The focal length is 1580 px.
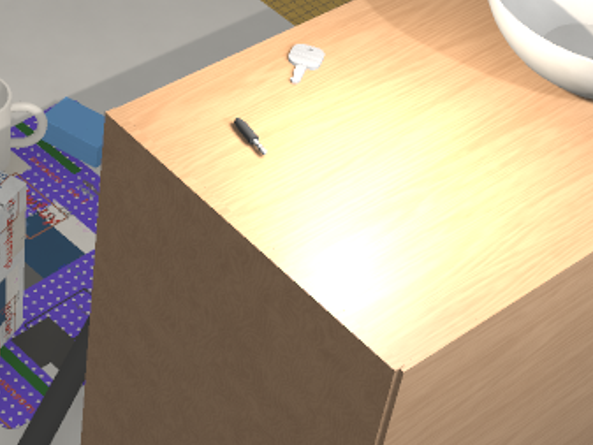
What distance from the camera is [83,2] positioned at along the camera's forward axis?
1813 mm

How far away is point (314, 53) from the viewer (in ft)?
3.719

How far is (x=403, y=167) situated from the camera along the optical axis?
3.485 feet

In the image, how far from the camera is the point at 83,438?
1.302 metres

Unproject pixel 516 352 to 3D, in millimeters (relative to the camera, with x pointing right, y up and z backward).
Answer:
(143, -85, -1045)

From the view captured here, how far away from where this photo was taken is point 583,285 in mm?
1056

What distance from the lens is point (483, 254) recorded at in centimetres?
101.3

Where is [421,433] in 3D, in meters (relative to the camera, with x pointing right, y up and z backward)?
(0.079, -0.134, -1.014)

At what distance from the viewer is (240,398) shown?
1.080 meters

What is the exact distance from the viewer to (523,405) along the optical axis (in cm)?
112.0

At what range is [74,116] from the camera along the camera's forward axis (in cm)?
162.1
